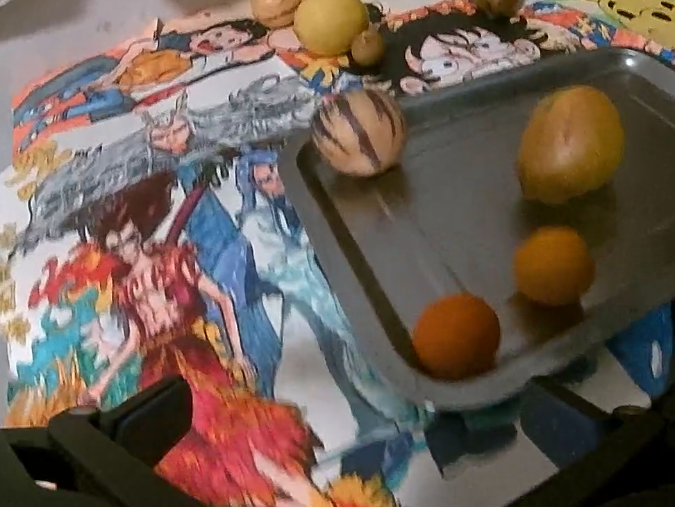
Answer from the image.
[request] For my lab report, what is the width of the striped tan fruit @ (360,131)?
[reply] 5.0 cm
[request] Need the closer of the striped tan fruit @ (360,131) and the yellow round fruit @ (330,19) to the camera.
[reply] The striped tan fruit
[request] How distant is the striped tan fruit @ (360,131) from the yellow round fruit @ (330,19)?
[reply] 16.1 cm
